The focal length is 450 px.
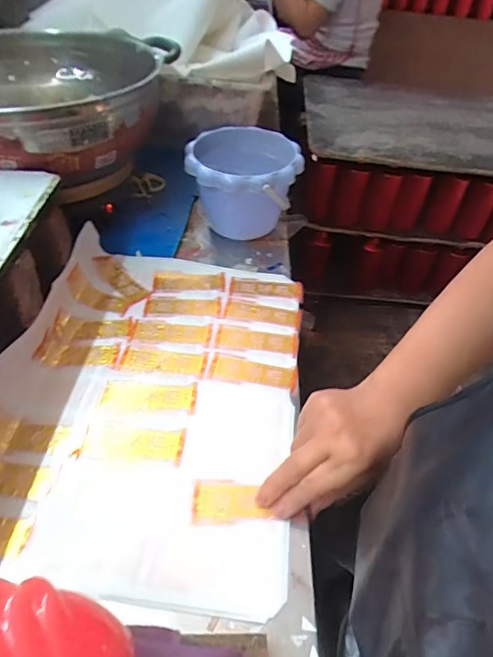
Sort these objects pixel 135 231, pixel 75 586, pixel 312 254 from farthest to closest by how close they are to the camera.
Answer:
pixel 312 254 > pixel 135 231 > pixel 75 586

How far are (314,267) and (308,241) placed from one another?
10.7cm

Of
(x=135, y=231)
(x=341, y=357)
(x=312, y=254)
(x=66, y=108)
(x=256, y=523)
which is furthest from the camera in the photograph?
(x=312, y=254)

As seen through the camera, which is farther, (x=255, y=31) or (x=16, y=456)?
(x=255, y=31)

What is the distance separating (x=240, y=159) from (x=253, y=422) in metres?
0.430

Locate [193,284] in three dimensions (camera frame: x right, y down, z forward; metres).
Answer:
(-0.068, -0.057, 0.590)

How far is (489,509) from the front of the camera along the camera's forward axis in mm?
214

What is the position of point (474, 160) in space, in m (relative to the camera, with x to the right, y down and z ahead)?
(0.625, -0.460, 1.238)

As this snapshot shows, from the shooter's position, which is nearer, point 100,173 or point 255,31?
point 100,173

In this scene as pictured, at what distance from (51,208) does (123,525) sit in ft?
1.073

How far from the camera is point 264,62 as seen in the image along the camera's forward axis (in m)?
0.739

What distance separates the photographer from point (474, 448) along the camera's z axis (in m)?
0.239

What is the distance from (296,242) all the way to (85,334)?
1.002m

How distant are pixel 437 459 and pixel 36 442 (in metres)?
0.341

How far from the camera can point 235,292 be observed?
580 mm

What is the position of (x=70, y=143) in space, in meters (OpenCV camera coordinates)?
(-0.191, -0.201, 0.491)

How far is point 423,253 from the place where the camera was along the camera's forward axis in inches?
55.74

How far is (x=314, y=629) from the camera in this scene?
325 mm

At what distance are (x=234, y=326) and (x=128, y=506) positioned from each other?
0.233 metres

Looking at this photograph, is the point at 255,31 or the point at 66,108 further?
the point at 255,31

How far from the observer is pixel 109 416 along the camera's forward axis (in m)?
0.435

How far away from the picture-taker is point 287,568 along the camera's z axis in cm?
35.4

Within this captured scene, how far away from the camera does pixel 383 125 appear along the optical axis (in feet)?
4.578
